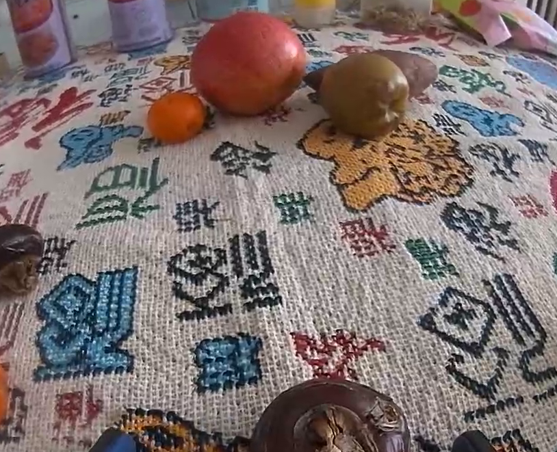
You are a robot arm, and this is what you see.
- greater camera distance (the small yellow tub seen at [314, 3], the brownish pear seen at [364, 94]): The small yellow tub.
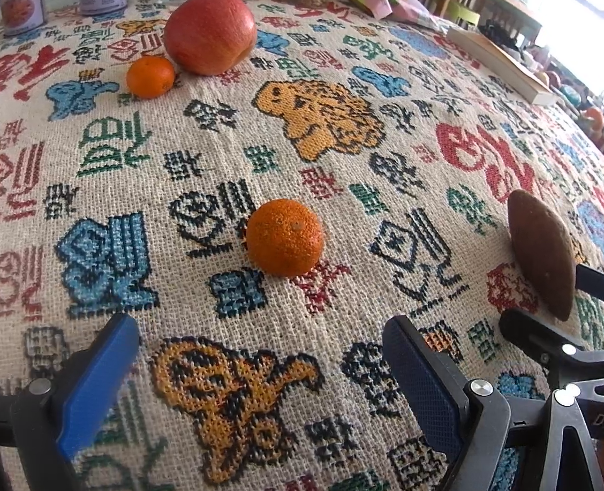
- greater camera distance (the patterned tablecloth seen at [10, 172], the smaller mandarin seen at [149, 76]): The smaller mandarin.
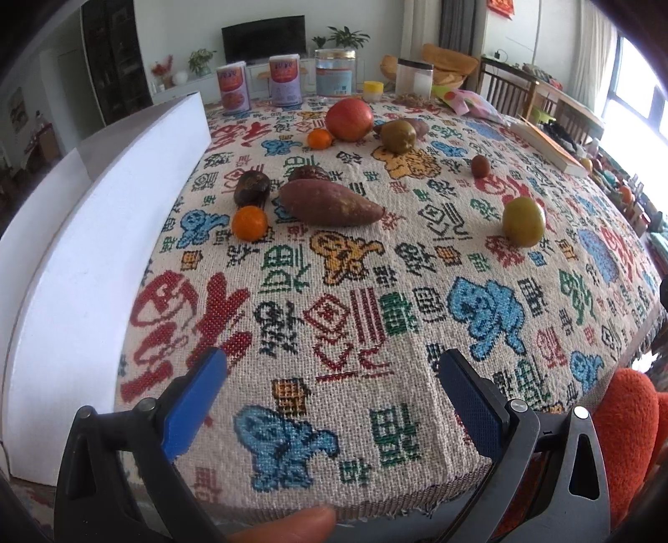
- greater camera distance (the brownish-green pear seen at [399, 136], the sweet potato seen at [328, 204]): The brownish-green pear.
